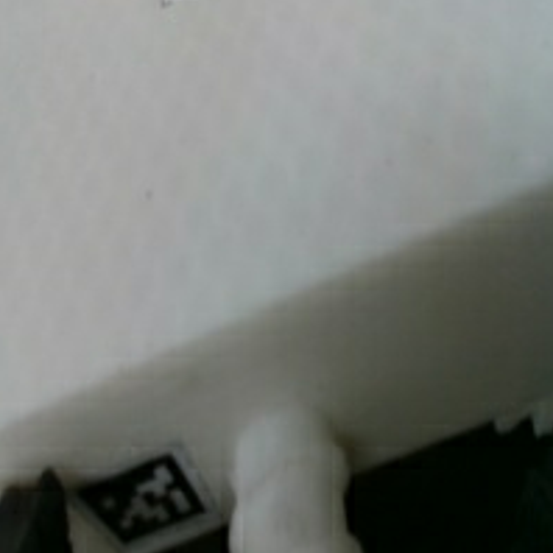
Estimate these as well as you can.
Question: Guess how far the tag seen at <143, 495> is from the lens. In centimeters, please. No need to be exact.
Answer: 9 cm

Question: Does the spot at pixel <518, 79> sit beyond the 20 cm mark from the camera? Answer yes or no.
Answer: No

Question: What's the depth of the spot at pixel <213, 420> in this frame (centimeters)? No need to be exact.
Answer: 9 cm

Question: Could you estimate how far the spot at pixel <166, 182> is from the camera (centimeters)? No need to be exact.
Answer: 8 cm

